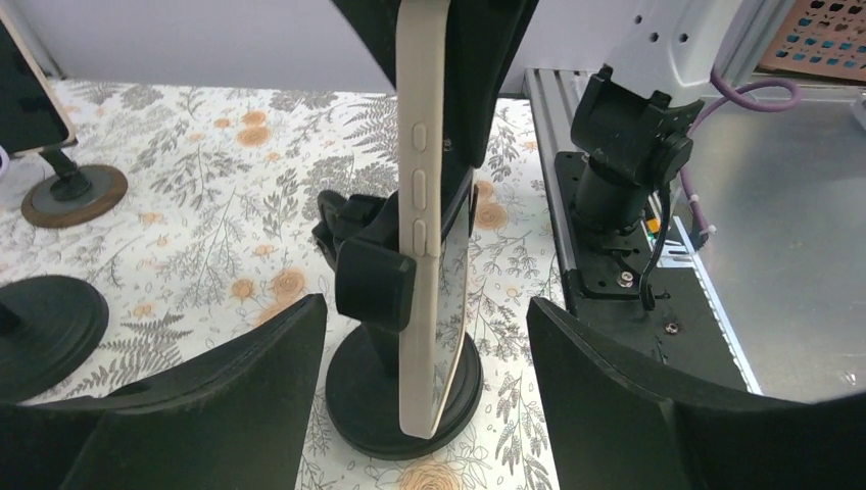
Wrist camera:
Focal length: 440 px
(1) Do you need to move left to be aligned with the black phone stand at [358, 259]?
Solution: yep
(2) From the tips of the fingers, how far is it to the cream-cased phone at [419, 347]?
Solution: 1.5cm
